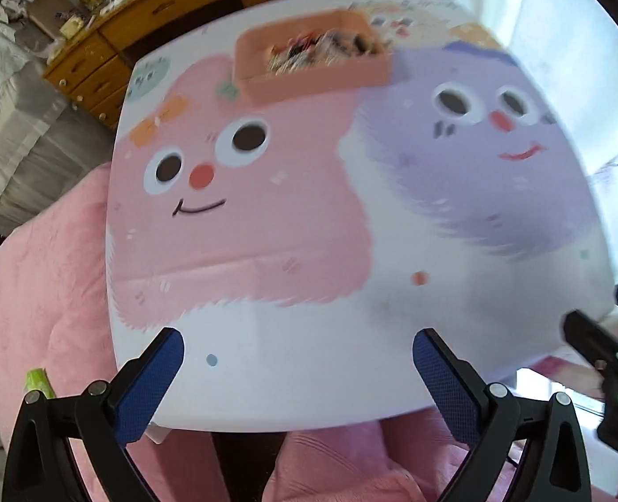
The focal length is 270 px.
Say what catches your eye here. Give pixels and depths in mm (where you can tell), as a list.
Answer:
- pink quilt (40,286)
- peach tray (319,80): 260 mm
- cartoon-printed table (319,330): 234 mm

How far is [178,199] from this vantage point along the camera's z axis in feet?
0.937

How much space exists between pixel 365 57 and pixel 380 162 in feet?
0.383

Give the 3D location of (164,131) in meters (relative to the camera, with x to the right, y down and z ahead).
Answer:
(-0.198, -0.168, 0.315)

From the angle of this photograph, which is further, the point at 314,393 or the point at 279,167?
the point at 279,167

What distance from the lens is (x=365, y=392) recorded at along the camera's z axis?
0.216m

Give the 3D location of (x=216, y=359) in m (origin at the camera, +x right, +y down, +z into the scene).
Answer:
(-0.091, 0.108, 0.243)

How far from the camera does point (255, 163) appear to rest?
0.906 ft

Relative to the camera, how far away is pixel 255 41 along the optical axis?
11.60 inches

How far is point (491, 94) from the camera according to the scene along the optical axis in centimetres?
24.9

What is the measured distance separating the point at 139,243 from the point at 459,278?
35.1 centimetres

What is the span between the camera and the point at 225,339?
0.246 meters

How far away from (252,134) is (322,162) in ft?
0.298

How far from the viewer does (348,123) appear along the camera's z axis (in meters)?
0.268

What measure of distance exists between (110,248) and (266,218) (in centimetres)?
22.6

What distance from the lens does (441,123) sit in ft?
0.825

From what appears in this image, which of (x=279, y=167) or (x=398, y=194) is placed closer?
(x=398, y=194)

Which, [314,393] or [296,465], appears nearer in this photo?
[314,393]
